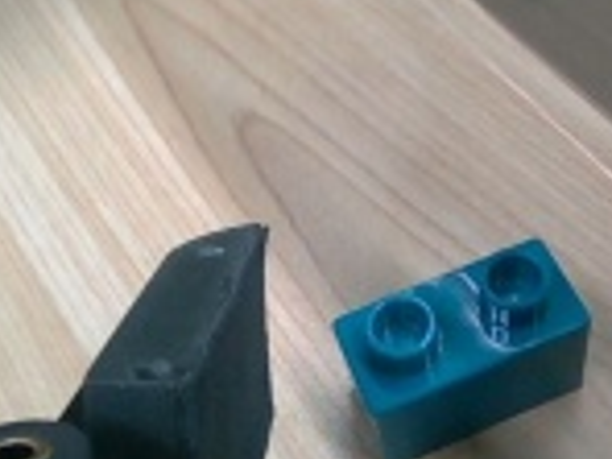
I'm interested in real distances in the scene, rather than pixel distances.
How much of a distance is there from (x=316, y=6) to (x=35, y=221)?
0.071m

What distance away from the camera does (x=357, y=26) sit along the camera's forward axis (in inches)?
7.19

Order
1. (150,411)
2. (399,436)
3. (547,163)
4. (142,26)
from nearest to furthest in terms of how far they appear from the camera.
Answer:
(150,411)
(399,436)
(547,163)
(142,26)

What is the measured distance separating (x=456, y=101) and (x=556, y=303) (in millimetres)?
61

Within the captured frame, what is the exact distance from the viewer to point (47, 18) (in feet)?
0.664

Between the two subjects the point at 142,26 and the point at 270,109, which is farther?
the point at 142,26

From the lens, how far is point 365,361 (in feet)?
0.383

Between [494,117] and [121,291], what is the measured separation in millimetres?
72

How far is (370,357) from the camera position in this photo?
115 mm

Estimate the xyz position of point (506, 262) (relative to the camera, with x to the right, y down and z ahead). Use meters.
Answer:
(0.027, 0.004, 0.118)

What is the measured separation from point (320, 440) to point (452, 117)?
6.5cm

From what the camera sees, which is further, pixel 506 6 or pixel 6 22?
pixel 6 22

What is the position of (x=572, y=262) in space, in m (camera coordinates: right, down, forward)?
(0.043, 0.005, 0.141)

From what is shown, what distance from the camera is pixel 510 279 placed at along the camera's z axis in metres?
0.119

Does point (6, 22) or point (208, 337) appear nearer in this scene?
point (208, 337)

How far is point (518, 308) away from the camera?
0.113 m

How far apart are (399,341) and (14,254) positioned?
80 millimetres

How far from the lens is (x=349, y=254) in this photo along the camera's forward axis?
0.494 ft

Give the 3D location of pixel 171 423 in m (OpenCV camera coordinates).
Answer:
(-0.010, 0.015, 0.069)

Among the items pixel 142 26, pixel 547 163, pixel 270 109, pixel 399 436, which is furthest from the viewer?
pixel 142 26

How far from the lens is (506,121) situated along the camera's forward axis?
0.528ft

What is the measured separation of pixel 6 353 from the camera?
0.153 metres
